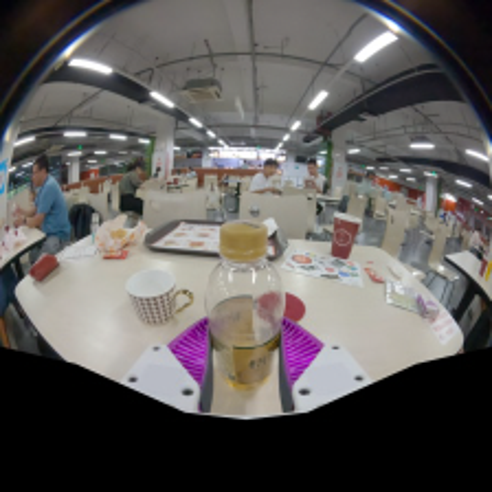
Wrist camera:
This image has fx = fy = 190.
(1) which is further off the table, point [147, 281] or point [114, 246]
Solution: point [147, 281]
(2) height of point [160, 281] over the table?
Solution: approximately 42 mm
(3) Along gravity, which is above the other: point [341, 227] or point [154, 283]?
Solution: point [341, 227]
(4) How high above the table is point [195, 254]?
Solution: approximately 0 mm
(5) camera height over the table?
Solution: approximately 215 mm
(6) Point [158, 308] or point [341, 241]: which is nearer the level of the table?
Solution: point [158, 308]
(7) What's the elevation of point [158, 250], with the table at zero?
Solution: approximately 0 mm
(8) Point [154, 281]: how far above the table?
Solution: approximately 42 mm
